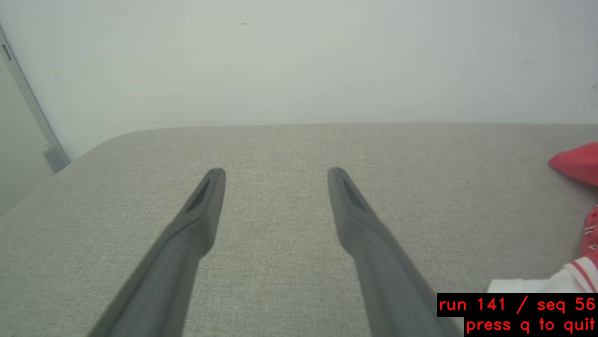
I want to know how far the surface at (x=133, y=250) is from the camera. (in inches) Depth: 9.3 in.
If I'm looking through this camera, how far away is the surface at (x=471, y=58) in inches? Close to 23.0 in.
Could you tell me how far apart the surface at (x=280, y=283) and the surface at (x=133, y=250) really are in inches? Straight line: 5.7 in.
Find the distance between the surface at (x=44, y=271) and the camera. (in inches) About 8.6 in from the camera.
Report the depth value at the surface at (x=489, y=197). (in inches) Depth: 11.0 in.
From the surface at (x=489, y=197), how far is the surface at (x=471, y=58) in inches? That's roughly 17.9 in.
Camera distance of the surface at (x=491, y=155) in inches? Estimated at 13.9 in.
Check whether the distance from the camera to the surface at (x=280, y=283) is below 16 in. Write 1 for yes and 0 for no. 1
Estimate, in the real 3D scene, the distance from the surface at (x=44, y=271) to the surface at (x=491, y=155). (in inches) About 20.6 in, straight-line.
